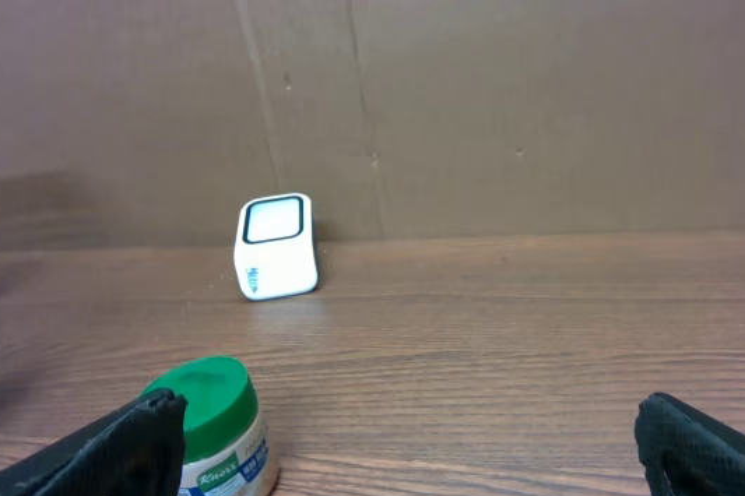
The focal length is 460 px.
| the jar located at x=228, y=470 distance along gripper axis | 0.11 metres |
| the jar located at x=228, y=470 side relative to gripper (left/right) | left |
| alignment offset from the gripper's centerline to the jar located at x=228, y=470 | 0.11 metres left, 0.15 metres down |
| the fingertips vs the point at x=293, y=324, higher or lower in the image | lower |
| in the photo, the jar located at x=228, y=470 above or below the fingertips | below |
